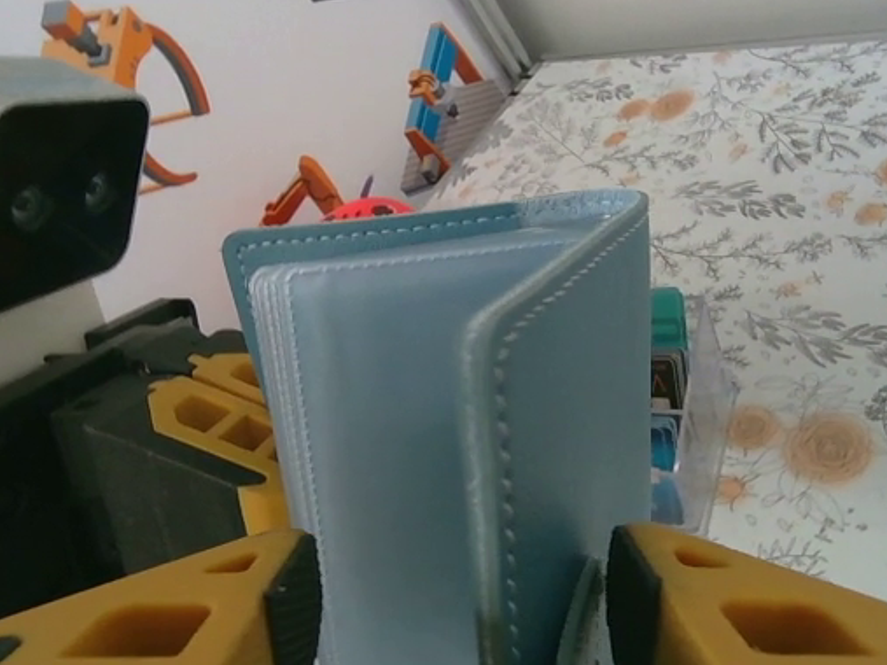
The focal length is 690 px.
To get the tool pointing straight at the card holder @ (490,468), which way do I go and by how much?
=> right 0.3 cm / up 2.5 cm
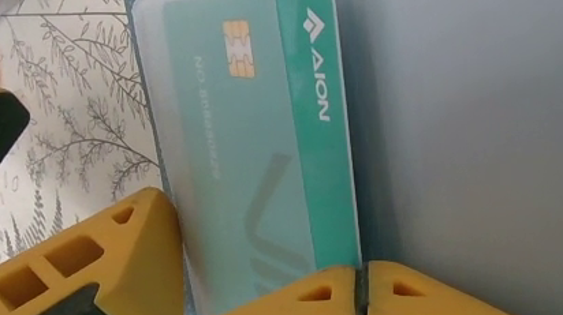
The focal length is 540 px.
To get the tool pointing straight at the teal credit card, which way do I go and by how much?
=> left 1.9 cm / up 0.3 cm
